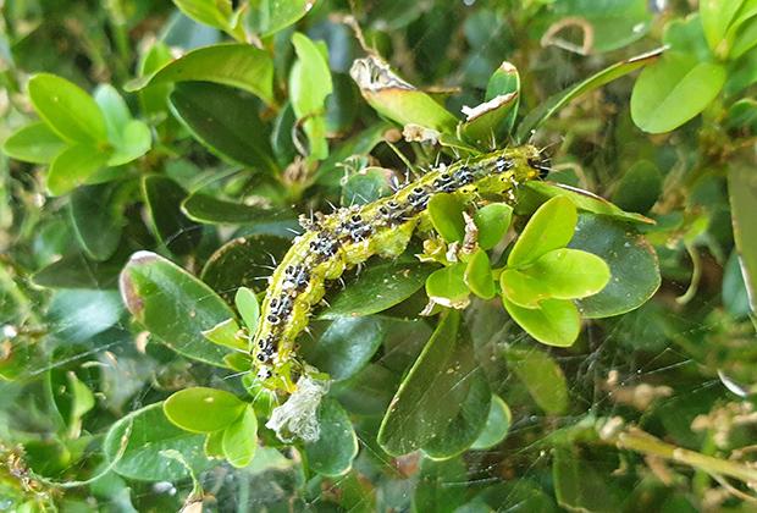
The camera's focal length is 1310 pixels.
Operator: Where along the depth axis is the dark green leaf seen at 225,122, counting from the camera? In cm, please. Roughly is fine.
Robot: 13 cm
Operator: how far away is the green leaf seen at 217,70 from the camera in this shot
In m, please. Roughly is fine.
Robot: 0.13 m
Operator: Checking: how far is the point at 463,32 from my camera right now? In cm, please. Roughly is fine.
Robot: 15 cm
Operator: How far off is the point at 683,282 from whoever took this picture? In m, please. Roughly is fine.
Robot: 0.13 m
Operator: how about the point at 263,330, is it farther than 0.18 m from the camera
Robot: no
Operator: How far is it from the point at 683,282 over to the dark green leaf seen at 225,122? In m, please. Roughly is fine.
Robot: 0.05 m
